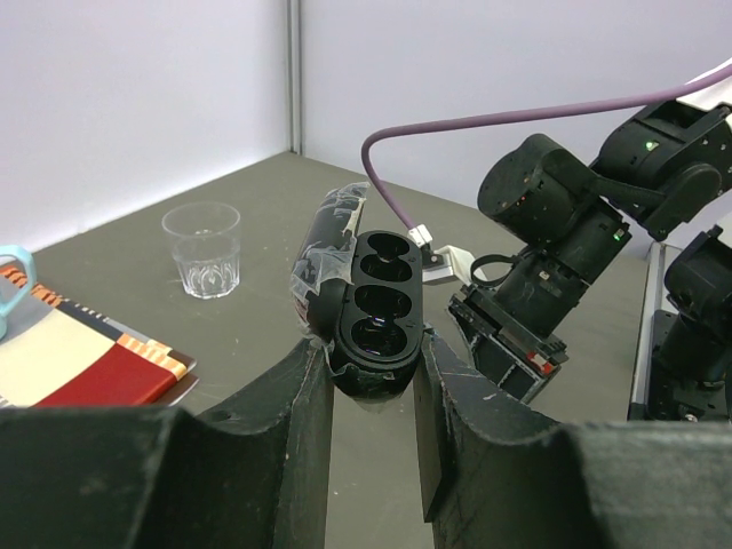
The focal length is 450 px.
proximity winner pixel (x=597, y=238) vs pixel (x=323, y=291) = pixel (x=323, y=291)
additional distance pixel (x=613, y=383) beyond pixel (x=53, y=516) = 43.2 centimetres
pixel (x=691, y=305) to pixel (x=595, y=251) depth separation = 7.7 centimetres
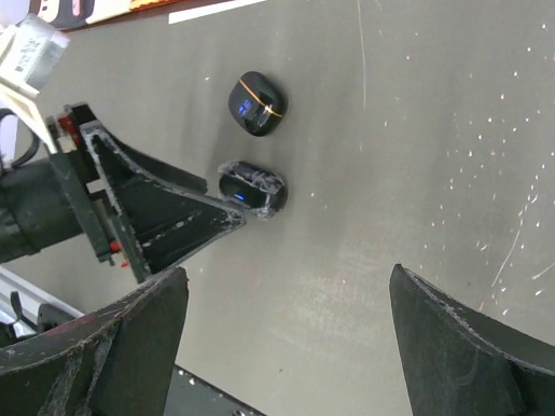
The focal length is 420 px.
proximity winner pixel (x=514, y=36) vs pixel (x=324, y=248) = pixel (x=514, y=36)
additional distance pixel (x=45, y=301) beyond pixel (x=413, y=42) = 29.1 centimetres
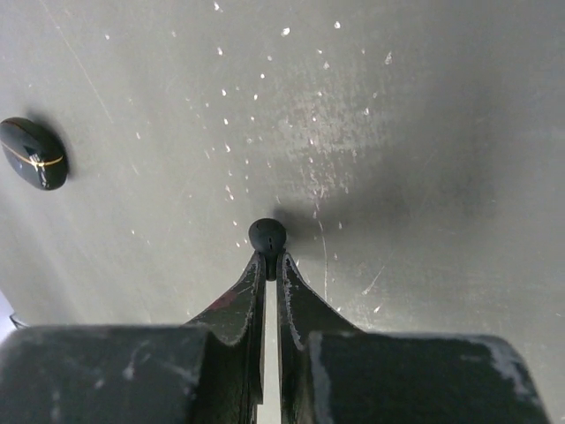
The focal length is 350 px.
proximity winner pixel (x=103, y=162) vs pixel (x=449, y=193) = pixel (x=449, y=193)
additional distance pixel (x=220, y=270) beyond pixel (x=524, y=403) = 16.6 centimetres
